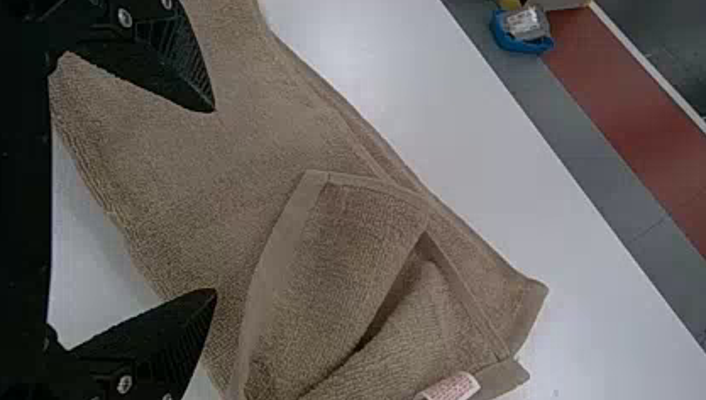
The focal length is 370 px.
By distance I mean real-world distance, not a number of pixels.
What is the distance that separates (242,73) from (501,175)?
0.242 meters

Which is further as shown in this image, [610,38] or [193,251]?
[610,38]

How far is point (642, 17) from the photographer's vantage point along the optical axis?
2641mm

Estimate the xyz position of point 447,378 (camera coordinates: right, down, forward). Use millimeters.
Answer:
(59, 112, 229)

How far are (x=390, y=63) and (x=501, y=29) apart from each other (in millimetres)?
1830

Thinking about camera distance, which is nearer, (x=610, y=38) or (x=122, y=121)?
(x=122, y=121)

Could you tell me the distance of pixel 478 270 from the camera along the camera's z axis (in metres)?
0.268

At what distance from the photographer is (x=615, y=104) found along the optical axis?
1986 mm

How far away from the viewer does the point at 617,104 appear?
1.994m

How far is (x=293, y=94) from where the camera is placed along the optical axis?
29.6 centimetres

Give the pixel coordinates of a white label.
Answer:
[451, 387]

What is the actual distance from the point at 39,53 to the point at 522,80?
204.0 cm

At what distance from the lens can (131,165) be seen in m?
0.233

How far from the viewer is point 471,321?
24.8cm

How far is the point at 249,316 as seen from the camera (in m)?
0.215

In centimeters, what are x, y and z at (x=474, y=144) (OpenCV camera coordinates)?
(11.6, -5.2, 34.6)

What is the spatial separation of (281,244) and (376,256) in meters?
0.063

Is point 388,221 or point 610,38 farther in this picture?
point 610,38
